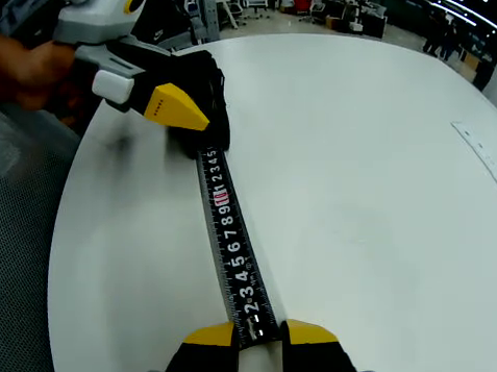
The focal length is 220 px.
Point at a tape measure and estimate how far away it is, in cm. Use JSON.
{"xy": [243, 288], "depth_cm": 12.4}
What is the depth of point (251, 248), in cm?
14.2
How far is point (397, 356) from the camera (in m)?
0.109
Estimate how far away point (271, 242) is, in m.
0.156
